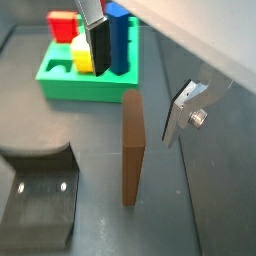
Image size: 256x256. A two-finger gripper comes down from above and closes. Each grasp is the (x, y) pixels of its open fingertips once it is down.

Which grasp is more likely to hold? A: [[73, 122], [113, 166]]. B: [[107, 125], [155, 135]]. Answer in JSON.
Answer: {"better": "B", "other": "finger_hits_object"}

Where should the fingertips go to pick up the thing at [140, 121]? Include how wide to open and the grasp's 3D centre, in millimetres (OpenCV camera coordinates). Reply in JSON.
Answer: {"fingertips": [[113, 135], [149, 135]], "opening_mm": 46, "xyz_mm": [8, 8, 198]}

